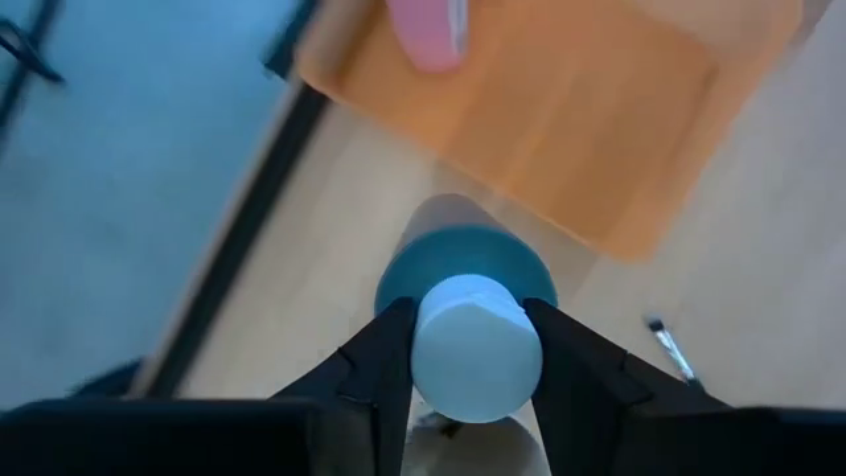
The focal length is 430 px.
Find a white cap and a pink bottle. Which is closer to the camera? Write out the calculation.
White cap: at (477, 352), depth ≈ 8.8 cm
Pink bottle: at (432, 35), depth ≈ 26.1 cm
Comparison: 8.8 < 26.1
Closer: white cap
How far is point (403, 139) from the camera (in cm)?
33.3
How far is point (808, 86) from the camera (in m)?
0.300
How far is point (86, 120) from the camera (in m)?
1.274
